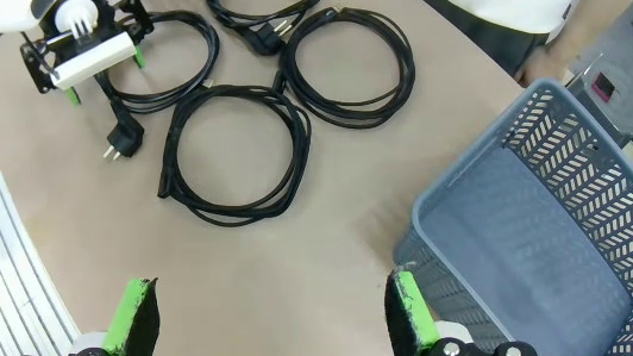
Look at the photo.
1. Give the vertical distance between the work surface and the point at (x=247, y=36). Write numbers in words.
Two centimetres.
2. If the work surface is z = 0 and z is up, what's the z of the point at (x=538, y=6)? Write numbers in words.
Five centimetres.
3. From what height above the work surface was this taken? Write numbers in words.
Forty-three centimetres.
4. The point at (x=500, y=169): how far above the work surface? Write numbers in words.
Zero centimetres.
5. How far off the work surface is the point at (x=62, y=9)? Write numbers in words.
Nineteen centimetres.
